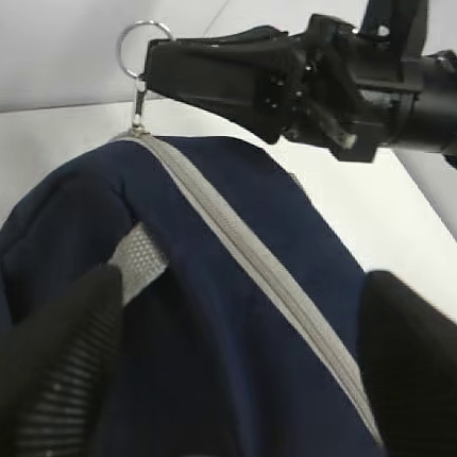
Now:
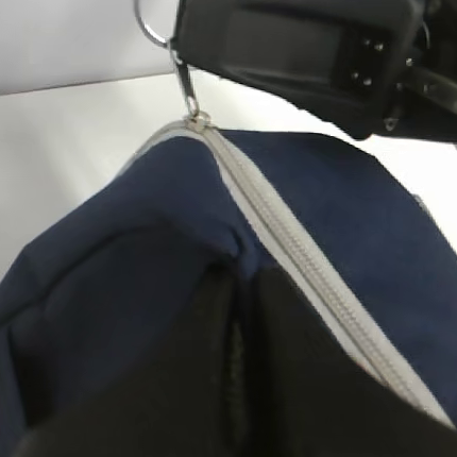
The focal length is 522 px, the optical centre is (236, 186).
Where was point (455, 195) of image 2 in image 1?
[406, 212]
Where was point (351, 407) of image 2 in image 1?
on the gripper
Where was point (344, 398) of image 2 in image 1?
on the gripper
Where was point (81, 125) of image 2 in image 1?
[73, 140]
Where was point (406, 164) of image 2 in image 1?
[361, 183]
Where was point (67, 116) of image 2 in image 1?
[62, 131]
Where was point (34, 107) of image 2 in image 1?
[35, 124]
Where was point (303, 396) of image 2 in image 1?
on the gripper
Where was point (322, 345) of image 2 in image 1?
on the gripper
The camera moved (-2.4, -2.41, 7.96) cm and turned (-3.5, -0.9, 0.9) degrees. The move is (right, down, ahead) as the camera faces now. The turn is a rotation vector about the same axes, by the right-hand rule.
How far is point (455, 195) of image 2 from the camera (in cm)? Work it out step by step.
Same point in image 1: (406, 212)
Lens distortion: small
Without the rotation = (406, 212) rotated by (3.5, 0.9, -0.9) degrees = (415, 177)
Disparity in x = 415 - 455 = -40 px
Pixels from centre = 415 - 236 = 179 px
Depth = (focal length · move right - pixels from centre · move ahead) / disparity = (522 · (-2.4) - 179 · 7.96) / (-40) = (-1252.8 - 1424.84) / (-40) = -2677.64 / (-40) = 66.9 cm
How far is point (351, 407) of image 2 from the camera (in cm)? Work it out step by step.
Same point in image 1: it moves with the camera, so can't triangulate
Depth by eye ≈ 6.5 cm
